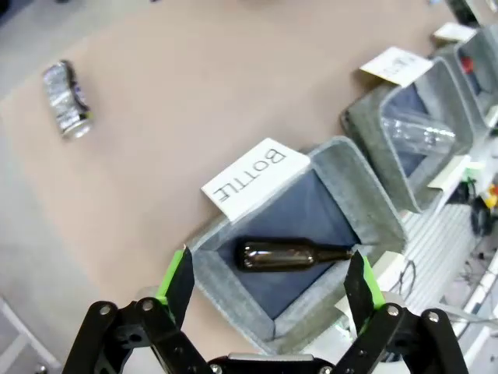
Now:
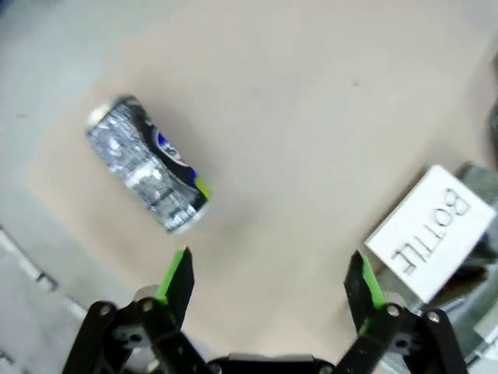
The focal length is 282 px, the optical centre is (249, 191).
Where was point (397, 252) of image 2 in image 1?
[219, 189]
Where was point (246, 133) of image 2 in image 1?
[126, 98]
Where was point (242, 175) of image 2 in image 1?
[118, 122]
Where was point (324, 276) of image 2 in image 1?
[167, 211]
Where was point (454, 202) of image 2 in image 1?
[273, 156]
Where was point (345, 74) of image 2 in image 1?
[197, 71]
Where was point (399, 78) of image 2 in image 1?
[240, 77]
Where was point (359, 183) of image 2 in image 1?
[198, 142]
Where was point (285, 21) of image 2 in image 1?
[165, 40]
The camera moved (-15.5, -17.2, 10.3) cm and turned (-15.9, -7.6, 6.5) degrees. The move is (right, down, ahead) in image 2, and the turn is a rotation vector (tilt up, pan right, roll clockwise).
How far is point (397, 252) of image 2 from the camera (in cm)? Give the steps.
Match in image 1: (219, 189)
Lens distortion: too large to triangulate
Estimated depth ≈ 27.0 cm
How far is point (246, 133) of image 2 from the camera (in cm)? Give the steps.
Match in image 1: (126, 98)
Lens distortion: too large to triangulate
Estimated depth ≈ 25.6 cm
